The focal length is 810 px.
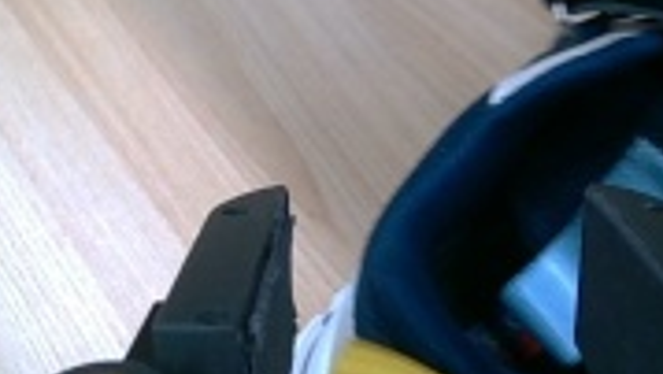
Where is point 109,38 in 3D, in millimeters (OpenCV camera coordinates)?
(-75, -50, 278)

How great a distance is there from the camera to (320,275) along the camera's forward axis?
24.0cm

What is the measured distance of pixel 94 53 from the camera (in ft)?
0.91

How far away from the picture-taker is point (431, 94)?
25.8 cm

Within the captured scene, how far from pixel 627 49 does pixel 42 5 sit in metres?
0.21

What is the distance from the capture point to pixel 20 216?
0.26m

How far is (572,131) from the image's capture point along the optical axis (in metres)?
0.18

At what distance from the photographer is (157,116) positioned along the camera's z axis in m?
0.27

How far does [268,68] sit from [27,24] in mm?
87

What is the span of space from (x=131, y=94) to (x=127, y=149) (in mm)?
20

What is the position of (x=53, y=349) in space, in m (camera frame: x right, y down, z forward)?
(-0.081, 0.048, 0.239)

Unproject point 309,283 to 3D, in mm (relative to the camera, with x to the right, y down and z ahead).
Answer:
(-6, 29, 239)

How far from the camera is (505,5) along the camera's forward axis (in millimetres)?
268

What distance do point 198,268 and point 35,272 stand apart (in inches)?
7.23

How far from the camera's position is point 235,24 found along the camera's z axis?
275 millimetres

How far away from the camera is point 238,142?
0.26m
